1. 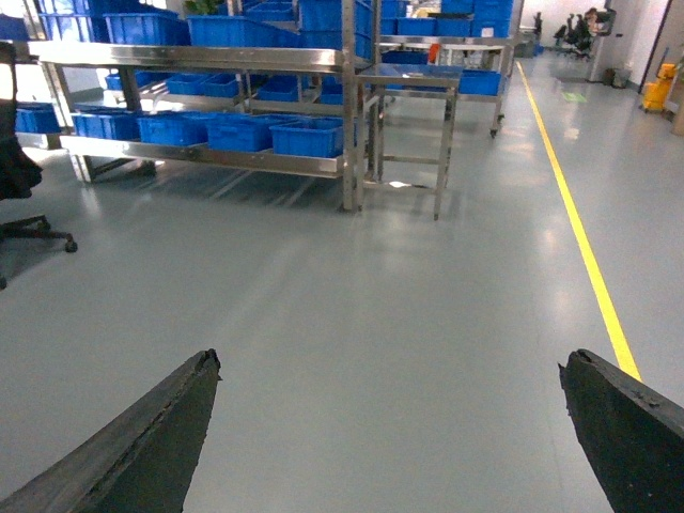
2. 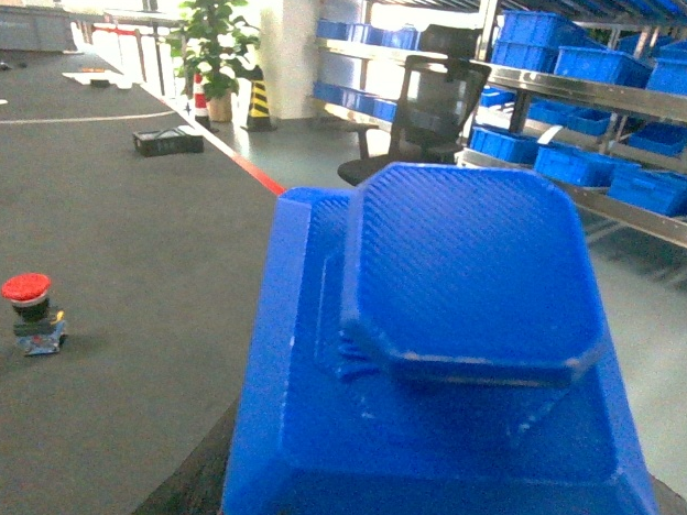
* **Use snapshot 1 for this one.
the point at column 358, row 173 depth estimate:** 8.2 feet
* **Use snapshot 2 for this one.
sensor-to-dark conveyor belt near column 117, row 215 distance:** 2.5 feet
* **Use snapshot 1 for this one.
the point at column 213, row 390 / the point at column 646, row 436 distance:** 0.3 feet
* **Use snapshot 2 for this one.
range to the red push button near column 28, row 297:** 1.4 feet
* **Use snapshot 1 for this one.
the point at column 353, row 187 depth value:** 8.3 feet
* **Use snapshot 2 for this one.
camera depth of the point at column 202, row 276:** 2.0 feet
